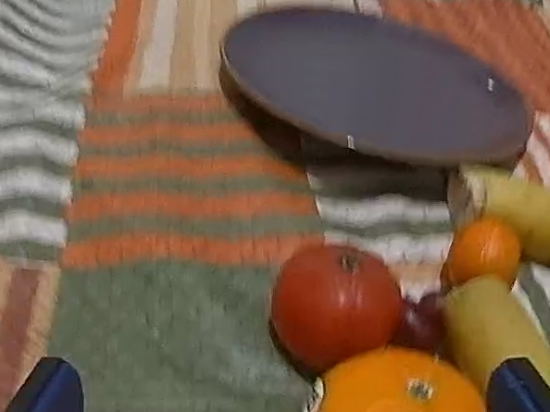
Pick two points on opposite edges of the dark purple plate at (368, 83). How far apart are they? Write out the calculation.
Real span ≈ 18.9 cm
Opposite edges: (225, 36), (527, 137)
Span in the image = √((527 − 225)² + (137 − 36)²) = 318 px
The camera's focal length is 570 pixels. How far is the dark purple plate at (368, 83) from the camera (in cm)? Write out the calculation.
Depth = focal length × real span ÷ span in the image = 570 × 18.9 ÷ 318 = 33.9 cm
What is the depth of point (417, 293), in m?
0.246
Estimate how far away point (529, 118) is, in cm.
32.6
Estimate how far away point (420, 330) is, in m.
0.220
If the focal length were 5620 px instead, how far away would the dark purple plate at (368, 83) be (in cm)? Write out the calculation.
Depth = focal length × real span ÷ span in the image = 5620 × 18.9 ÷ 318 = 334.0 cm
